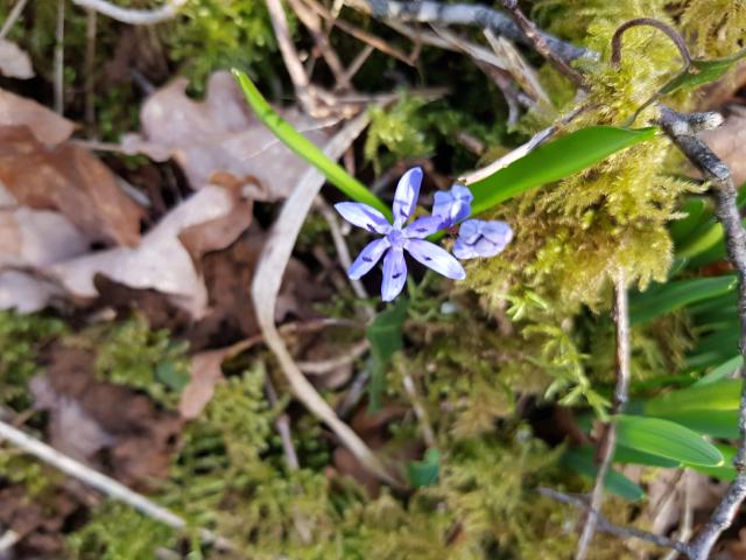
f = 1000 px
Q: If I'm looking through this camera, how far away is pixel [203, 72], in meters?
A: 0.265 meters
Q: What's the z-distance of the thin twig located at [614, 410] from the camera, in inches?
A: 9.5 inches
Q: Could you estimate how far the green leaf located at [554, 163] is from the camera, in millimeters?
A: 192 millimeters
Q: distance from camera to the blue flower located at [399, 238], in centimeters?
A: 19.5 centimeters
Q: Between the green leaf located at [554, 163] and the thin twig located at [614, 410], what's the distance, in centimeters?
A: 7.6 centimeters
